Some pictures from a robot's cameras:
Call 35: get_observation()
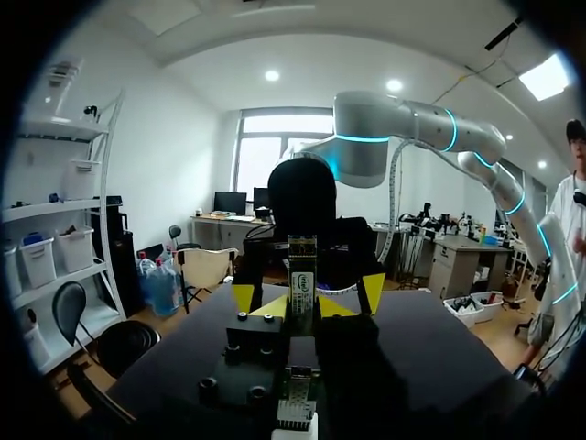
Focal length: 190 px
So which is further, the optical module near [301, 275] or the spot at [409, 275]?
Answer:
The spot at [409, 275].
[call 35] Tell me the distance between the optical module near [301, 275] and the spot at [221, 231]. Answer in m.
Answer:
3.19 m.
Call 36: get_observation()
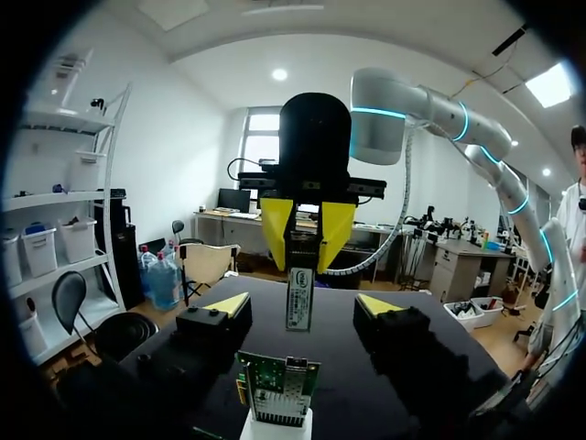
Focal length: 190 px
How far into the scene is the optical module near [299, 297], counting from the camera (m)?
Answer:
0.10 m.
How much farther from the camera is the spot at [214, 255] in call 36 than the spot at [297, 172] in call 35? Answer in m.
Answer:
1.05 m.
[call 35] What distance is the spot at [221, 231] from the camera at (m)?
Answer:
3.00 m.
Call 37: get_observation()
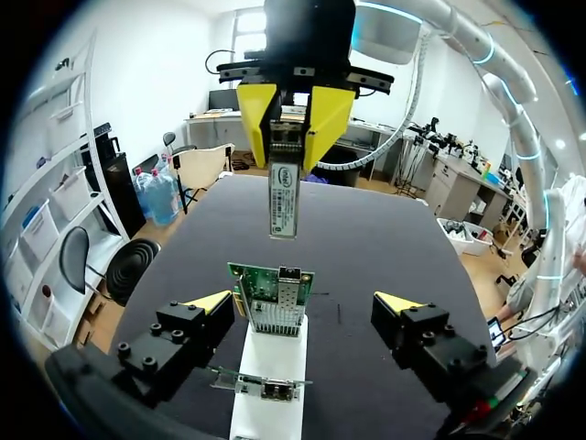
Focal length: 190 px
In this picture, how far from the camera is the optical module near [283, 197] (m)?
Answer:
0.09 m.
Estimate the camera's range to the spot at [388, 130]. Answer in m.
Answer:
2.06 m.
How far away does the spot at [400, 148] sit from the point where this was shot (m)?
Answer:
2.34 m.
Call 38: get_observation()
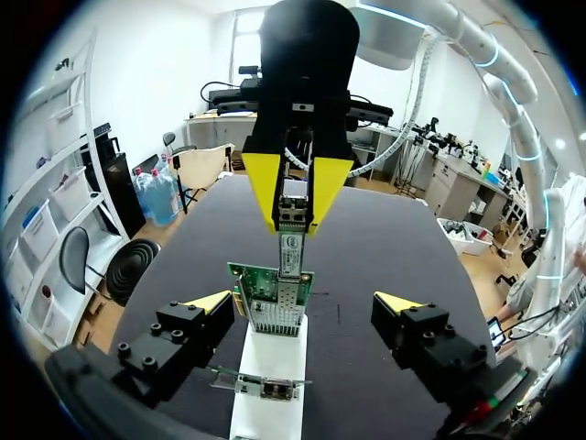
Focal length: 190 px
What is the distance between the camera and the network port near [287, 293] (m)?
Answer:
0.14 m.
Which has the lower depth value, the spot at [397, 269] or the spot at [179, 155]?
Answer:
The spot at [397, 269].
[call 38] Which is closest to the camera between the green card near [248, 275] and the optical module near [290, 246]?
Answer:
The optical module.
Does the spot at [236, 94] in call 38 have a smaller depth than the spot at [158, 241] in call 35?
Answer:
Yes.
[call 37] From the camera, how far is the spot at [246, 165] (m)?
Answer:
2.61 m.
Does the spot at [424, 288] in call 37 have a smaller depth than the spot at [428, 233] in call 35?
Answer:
Yes.
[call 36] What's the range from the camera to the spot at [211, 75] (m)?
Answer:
1.76 m.
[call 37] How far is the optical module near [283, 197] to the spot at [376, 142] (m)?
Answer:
2.62 m.
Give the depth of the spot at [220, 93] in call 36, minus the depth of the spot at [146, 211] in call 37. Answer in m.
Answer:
0.93 m.
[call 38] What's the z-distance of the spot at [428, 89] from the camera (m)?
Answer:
1.81 m.
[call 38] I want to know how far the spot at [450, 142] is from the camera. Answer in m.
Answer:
1.41 m.
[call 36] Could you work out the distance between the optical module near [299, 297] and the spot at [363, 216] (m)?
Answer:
2.84 m.
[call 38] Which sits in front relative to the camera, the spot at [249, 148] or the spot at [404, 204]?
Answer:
The spot at [249, 148].
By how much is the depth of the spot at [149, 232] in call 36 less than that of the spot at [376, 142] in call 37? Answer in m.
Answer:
0.55 m.
